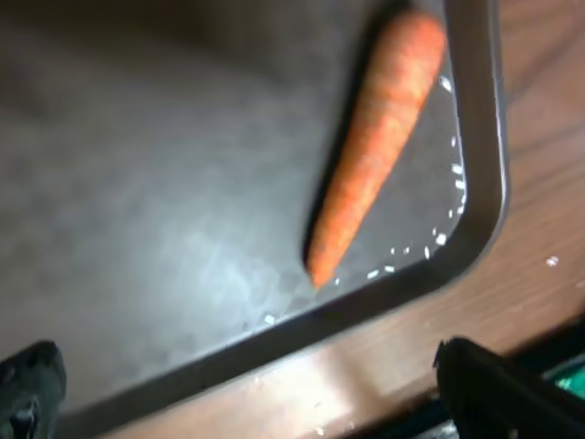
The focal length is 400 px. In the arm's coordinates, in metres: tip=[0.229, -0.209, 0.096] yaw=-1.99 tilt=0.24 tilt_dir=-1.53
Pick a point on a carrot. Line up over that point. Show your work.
Carrot: at (406, 60)
Spot straight below the gripper: (200, 219)
Gap right in the picture ≈ 0.080 m
Gap up in the picture ≈ 0.071 m
Picture right, in the arm's axes = (cos(yaw), sin(yaw)) = (cos(-1.99), sin(-1.99)) = (-0.407, -0.913)
Picture up, in the arm's axes = (-sin(yaw), cos(yaw)) = (0.913, -0.407)
Move = gap right × picture right + gap up × picture up = 0.080 × (-0.407, -0.913) + 0.071 × (0.913, -0.407) = (0.032, -0.102) m
Goal = tip + move = (0.229, -0.209) + (0.032, -0.102) = (0.261, -0.311) m
Distance to move = √(0.032² + (-0.102)²) = 0.107 m
Lined up to begin with (within 0.02 m)? 0.107 ≥ 0.02, so no
